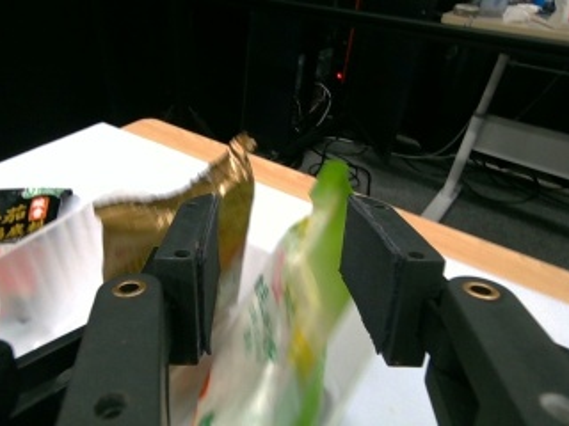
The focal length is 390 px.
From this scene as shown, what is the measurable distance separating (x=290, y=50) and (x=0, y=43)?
99.3cm

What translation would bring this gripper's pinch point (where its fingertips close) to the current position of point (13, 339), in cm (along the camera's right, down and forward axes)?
(-19.5, 8.6, 15.0)

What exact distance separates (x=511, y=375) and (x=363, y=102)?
1.96 meters

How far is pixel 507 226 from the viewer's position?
5.187ft

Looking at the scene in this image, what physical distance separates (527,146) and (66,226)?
1.59 m

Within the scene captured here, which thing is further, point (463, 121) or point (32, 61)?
point (463, 121)

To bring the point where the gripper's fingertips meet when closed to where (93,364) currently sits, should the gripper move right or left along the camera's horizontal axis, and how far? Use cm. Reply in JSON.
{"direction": "left", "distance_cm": 2.4}

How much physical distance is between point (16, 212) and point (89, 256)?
0.463 ft

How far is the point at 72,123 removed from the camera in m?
1.26

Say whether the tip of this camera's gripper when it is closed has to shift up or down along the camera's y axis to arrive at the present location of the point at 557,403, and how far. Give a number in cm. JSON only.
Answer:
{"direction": "down", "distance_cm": 1.6}

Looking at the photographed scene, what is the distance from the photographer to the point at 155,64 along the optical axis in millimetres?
1520

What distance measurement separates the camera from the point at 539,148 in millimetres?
1443

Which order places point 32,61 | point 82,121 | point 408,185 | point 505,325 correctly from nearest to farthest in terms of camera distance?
point 505,325 < point 32,61 < point 82,121 < point 408,185

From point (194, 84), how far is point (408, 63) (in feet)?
2.72

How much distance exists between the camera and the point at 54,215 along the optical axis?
0.38 m

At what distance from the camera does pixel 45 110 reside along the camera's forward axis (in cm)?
115.7

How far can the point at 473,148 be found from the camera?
1.58 metres

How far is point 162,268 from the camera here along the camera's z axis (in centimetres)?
7.0

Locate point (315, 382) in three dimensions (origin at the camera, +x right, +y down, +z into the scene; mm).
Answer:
(11, 60, 137)

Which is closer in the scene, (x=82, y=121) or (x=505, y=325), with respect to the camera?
(x=505, y=325)

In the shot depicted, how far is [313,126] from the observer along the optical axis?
195.8cm

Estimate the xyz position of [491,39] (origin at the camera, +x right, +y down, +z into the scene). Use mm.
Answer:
(463, -391, 912)

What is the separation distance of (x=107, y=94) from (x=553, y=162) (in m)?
1.61

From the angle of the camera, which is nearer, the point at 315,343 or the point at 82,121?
the point at 315,343

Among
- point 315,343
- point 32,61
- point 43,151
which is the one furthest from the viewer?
point 32,61

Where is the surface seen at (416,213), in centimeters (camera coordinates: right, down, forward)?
(52.7, 0.4, 160.9)

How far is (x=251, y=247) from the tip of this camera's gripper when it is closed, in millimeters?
157
